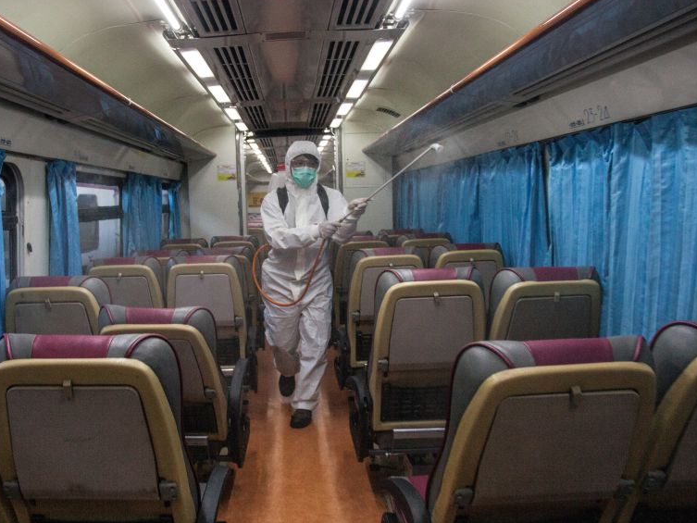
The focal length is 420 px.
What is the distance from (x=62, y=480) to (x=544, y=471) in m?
1.55

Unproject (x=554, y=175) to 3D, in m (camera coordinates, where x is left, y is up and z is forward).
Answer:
(-2.13, 0.91, 4.95)

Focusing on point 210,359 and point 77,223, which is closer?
point 210,359

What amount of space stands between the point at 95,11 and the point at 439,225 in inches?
268

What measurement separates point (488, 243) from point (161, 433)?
223 inches

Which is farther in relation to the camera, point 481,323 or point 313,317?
point 313,317

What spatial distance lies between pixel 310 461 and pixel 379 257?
1.72m

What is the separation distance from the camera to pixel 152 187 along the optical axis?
8.01 metres

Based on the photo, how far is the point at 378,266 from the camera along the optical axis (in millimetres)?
3669

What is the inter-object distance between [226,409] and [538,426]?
5.80 ft

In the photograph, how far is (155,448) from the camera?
1264 mm

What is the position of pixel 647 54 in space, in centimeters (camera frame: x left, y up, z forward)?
(-192, 137, 316)

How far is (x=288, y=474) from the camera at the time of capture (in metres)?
3.09

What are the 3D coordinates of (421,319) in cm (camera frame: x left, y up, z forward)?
(-40, -35, 259)

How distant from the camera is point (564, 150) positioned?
4790mm

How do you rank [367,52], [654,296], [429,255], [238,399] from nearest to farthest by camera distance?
[238,399]
[654,296]
[367,52]
[429,255]

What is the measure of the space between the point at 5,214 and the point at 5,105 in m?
1.25

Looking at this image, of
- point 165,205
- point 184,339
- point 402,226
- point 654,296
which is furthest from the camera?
point 402,226

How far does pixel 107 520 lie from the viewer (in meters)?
1.38

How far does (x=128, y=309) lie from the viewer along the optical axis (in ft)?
6.74

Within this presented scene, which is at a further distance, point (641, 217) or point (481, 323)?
point (641, 217)

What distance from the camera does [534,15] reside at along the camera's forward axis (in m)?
4.02

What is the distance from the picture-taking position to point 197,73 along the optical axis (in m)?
4.98
